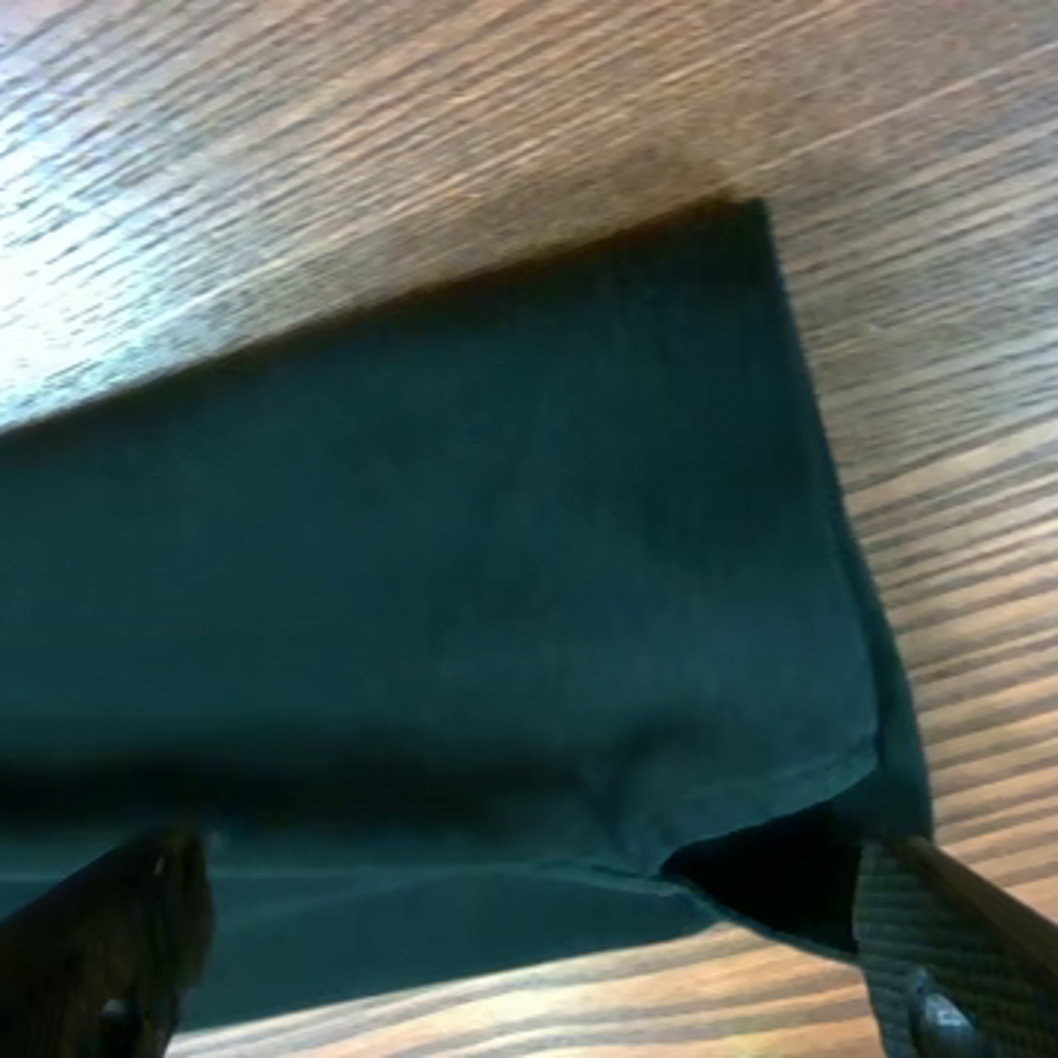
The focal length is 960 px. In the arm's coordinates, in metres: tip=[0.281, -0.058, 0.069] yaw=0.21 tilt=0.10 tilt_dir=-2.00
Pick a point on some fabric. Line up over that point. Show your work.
Fabric: pixel (401, 603)
Going straight down, the gripper lands at: (560, 516)
Error right in the picture ≈ -0.029 m
Error up in the picture ≈ -0.020 m
Picture right, in the arm's axes = (cos(yaw), sin(yaw)) = (cos(0.21), sin(0.21)) = (0.978, 0.208)
Picture up, in the arm's axes = (-sin(yaw), cos(yaw)) = (-0.208, 0.978)
Move = error right × picture right + error up × picture up = -0.029 × (0.978, 0.208) + (-0.020) × (-0.208, 0.978) = (-0.024, -0.026) m
Target = tip + move = (0.281, -0.058) + (-0.024, -0.026) = (0.257, -0.084) m
Distance to move = √((-0.024)² + (-0.026)²) = 0.035 m
Lined up before the move (within 0.02 m)? 0.035 ≥ 0.02, so no
